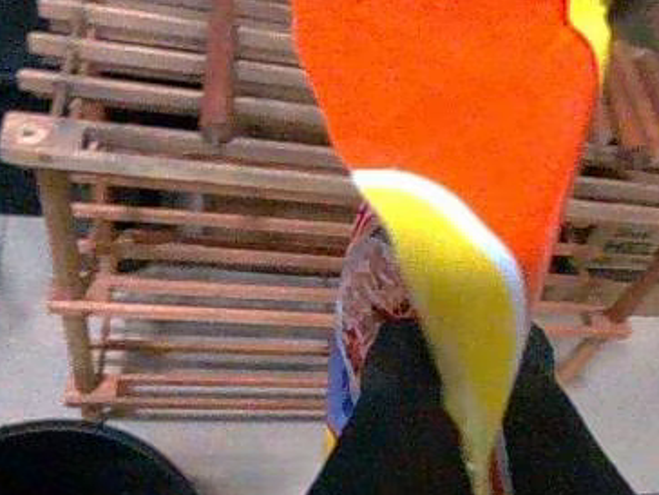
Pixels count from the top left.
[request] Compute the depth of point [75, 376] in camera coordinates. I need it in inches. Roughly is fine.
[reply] 31
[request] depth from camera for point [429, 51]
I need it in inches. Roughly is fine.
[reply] 3
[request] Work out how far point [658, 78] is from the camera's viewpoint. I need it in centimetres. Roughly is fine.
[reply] 71
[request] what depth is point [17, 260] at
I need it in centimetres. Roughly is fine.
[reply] 100
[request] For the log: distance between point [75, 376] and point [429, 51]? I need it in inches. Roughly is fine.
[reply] 31
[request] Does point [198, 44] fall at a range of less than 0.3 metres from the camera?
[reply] Nope.
